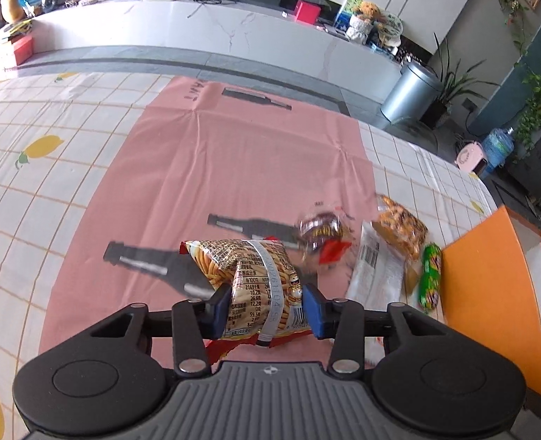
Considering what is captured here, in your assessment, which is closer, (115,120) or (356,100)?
(115,120)

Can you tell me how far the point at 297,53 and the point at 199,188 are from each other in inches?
56.26

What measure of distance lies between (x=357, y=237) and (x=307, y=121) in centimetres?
18.0

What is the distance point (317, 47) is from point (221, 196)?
56.77 inches

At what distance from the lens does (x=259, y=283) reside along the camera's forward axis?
0.138m

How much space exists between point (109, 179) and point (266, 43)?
1417mm

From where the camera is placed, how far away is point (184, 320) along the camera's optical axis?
0.084 meters

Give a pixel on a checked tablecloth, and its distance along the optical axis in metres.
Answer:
(59,116), 0.234 metres

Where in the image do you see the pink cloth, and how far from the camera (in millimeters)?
(234, 151), 273 millimeters

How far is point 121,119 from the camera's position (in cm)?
25.6

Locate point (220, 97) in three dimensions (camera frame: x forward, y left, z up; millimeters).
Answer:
(321, 67, 165)

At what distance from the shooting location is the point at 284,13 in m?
1.229

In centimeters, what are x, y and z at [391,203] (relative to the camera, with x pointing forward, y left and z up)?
(28.0, -14.0, 1.9)

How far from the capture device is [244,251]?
15.1 cm

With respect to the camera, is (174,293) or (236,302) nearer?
(236,302)

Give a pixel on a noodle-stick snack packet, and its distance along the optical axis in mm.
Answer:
[262, 274], 142 mm

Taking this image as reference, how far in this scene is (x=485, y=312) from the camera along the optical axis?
7.16 inches

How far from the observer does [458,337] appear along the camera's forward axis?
6.0 cm

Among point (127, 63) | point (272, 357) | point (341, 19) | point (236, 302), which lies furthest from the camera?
point (341, 19)

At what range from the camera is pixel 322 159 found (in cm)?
30.7
